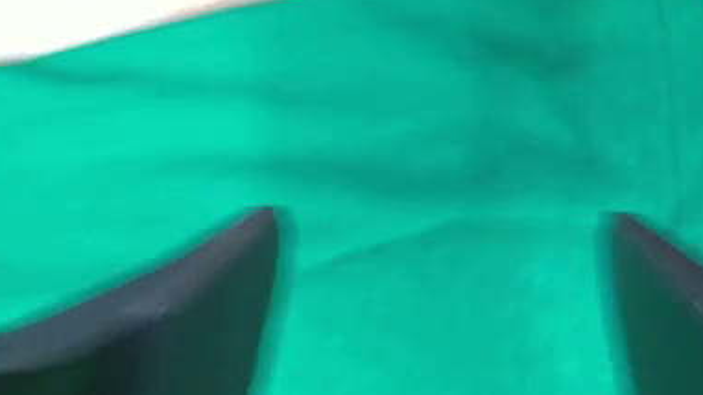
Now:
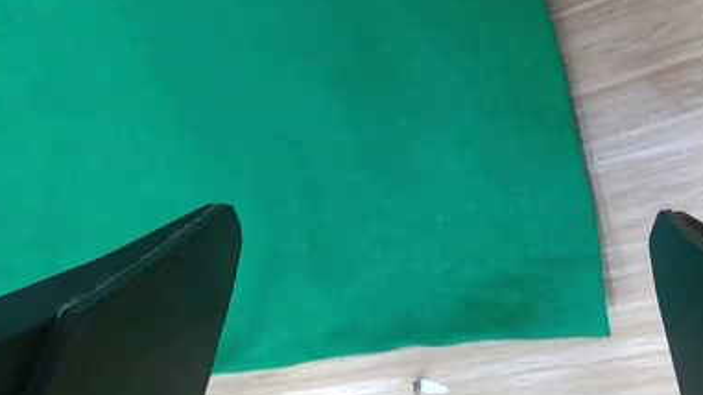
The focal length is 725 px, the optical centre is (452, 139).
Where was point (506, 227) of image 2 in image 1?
out of view
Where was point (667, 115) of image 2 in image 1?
out of view
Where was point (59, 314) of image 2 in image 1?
on the gripper
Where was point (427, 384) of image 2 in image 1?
out of view
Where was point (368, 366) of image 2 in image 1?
out of view
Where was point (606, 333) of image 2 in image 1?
out of view
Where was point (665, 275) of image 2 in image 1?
on the gripper
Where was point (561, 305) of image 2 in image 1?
out of view
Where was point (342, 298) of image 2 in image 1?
out of view
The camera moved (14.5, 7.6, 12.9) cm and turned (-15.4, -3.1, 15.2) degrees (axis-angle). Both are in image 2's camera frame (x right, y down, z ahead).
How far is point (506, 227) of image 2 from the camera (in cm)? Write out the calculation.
Same point in image 1: out of view, so can't triangulate
Depth ≈ 20.8 cm
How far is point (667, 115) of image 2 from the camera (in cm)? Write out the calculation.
Same point in image 1: out of view, so can't triangulate
Depth ≈ 18.2 cm
